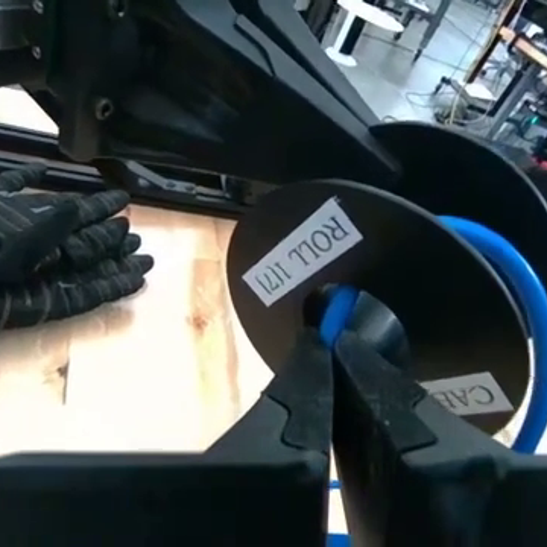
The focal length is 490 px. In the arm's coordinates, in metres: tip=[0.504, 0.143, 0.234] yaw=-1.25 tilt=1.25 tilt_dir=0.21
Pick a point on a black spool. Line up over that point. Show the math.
Black spool: at (411, 263)
Going straight down, the gripper lands at: (329, 355)
Error right in the picture ≈ 0.005 m
Error up in the picture ≈ 0.000 m
Picture right, in the arm's axes = (cos(yaw), sin(yaw)) = (cos(-1.25), sin(-1.25)) = (0.315, -0.949)
Picture up, in the arm's axes = (-sin(yaw), cos(yaw)) = (0.949, 0.315)
Move = error right × picture right + error up × picture up = 0.005 × (0.315, -0.949) + 0.000 × (0.949, 0.315) = (0.002, -0.005) m
Target = tip + move = (0.504, 0.143) + (0.002, -0.005) = (0.506, 0.138) m
Length of the move = √(0.002² + (-0.005)²) = 0.005 m
Lined up to begin with (within 0.02 m)? 0.005 < 0.02, so yes
